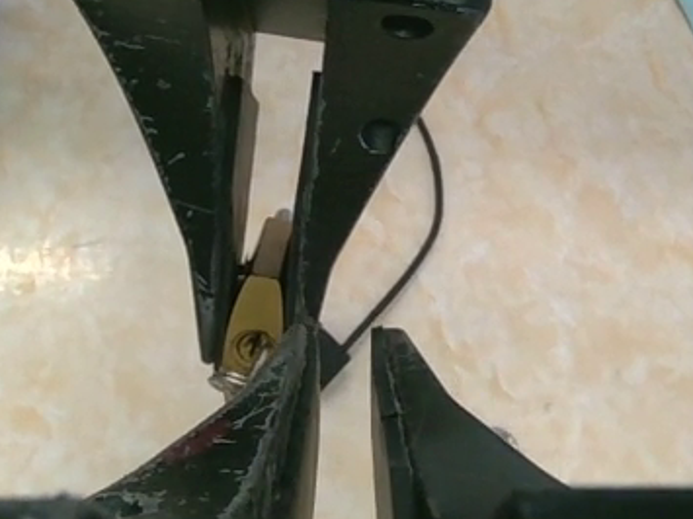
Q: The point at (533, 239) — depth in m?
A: 0.591 m
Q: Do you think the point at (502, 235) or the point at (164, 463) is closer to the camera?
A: the point at (164, 463)
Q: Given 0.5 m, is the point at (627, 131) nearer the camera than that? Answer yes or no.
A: no
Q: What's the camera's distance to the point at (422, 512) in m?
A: 0.072 m
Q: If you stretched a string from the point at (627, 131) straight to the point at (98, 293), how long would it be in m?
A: 0.426 m
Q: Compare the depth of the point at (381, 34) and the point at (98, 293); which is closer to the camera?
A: the point at (381, 34)
